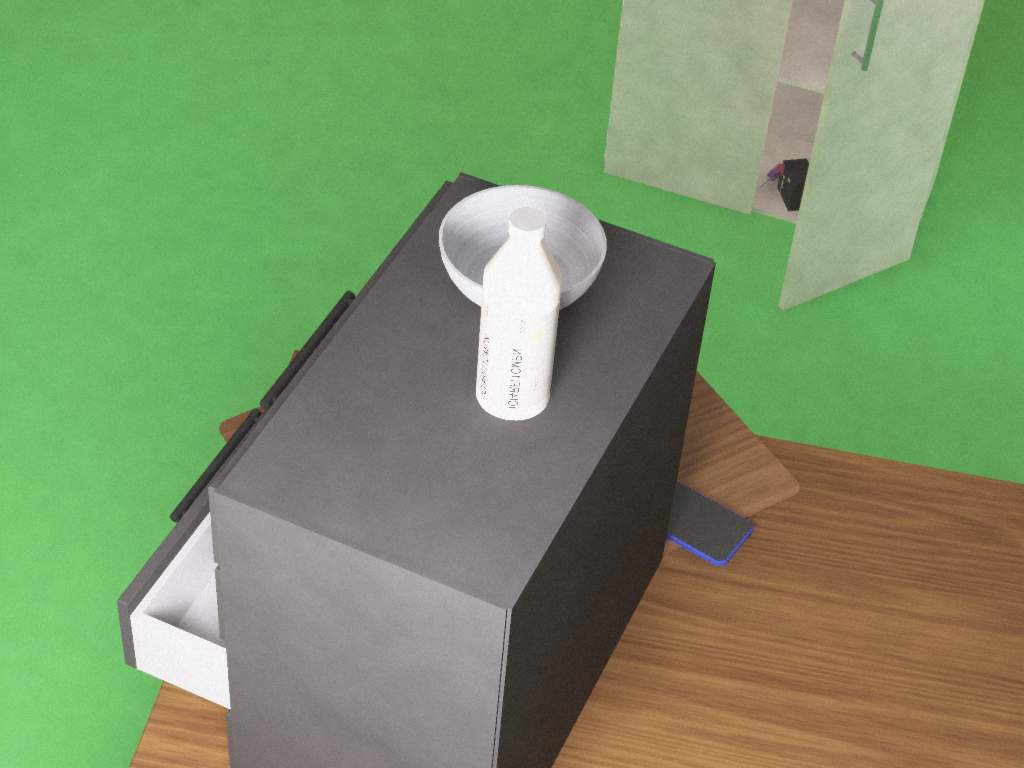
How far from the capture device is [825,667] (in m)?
2.109

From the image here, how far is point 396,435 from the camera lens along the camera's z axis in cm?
169.7

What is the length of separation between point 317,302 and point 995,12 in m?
1.655

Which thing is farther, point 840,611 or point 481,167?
point 481,167

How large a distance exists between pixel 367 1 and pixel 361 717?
248.0 centimetres

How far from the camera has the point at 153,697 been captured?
2.795m

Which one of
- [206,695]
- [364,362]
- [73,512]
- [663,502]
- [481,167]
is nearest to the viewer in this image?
[364,362]

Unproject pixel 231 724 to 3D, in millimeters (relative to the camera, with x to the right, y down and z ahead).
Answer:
(-271, 329, 1900)

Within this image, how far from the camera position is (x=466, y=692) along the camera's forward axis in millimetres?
1673

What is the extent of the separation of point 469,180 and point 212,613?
0.501 meters

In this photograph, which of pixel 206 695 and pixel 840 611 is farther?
pixel 840 611

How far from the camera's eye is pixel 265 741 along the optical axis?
6.154 feet

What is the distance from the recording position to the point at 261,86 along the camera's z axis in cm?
378.5

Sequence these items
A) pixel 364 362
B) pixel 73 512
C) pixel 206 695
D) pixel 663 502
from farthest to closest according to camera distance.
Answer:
pixel 73 512 > pixel 663 502 > pixel 206 695 > pixel 364 362

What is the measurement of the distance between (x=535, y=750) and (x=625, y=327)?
1.370 ft

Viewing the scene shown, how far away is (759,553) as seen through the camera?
2.214 metres

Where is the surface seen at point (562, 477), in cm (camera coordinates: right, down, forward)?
(4.3, 8.0, 167.5)

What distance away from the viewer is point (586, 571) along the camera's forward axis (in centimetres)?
180.9

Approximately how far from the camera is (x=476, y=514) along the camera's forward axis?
1640 mm

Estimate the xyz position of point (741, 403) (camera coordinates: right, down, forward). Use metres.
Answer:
(0.381, 0.032, 3.270)

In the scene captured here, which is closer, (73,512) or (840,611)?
(840,611)

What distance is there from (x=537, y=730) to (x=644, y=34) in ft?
6.015

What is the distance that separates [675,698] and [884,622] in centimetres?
26.1
